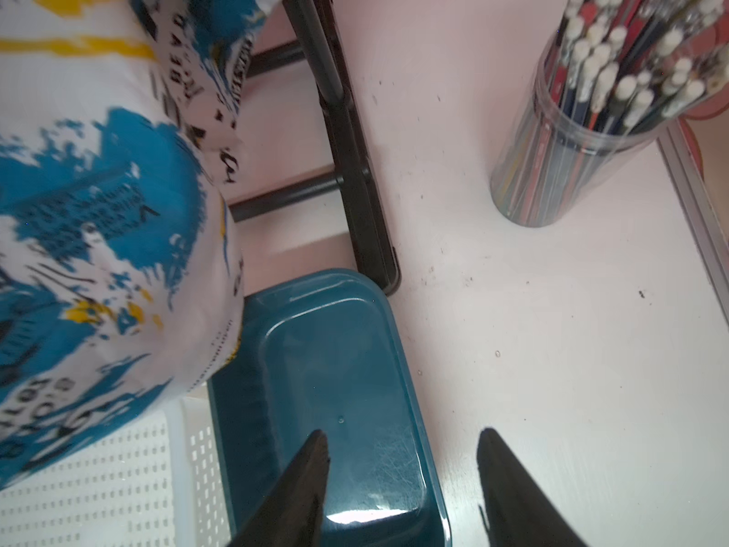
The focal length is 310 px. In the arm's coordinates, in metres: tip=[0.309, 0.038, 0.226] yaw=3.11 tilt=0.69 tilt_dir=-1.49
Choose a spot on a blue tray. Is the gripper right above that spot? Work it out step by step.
Blue tray: at (317, 371)
Spot straight below the gripper: (423, 378)
Error right in the picture ≈ -0.107 m
Error up in the picture ≈ 0.005 m
Picture right, in the arm's axes = (cos(yaw), sin(yaw)) = (cos(3.11), sin(3.11)) = (-1.000, 0.032)
Picture up, in the arm's axes = (-sin(yaw), cos(yaw)) = (-0.032, -1.000)
Move = error right * picture right + error up * picture up = -0.107 * (-1.000, 0.032) + 0.005 * (-0.032, -1.000) = (0.107, -0.008) m
Target = tip + move = (0.309, 0.038) + (0.107, -0.008) = (0.416, 0.030) m
Length of the move = sqrt(0.107^2 + (-0.008)^2) = 0.107 m
Lined up (within 0.02 m)? 0.107 >= 0.02, so no
